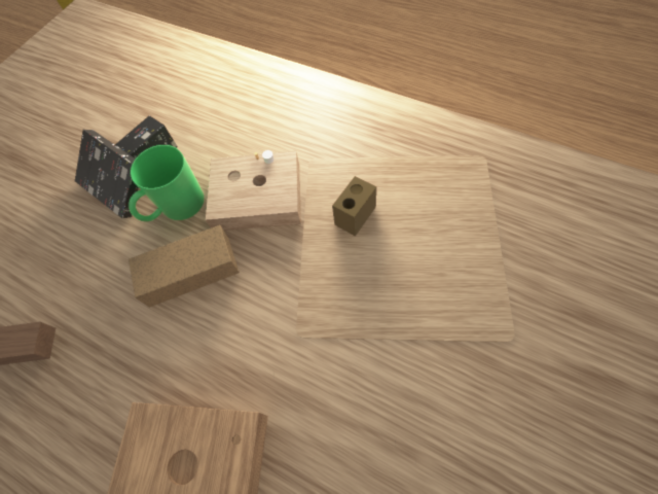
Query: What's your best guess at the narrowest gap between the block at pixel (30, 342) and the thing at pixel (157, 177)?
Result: 20 cm.
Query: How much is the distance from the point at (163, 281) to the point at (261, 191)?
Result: 20 cm.
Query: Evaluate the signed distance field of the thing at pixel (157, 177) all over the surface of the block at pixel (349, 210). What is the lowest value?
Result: 23 cm.
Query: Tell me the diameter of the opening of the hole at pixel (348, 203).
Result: 2 cm.
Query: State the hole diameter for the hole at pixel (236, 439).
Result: 1 cm.
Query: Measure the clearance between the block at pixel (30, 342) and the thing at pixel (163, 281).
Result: 14 cm.
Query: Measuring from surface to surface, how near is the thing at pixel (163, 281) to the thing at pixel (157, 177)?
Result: 6 cm.
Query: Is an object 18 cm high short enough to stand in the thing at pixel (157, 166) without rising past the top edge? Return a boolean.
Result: False
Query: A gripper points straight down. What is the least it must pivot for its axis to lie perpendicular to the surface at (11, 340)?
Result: 0°.
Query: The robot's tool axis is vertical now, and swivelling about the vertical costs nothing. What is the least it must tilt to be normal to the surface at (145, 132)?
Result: 1°.
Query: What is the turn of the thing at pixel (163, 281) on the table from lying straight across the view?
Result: 21°.
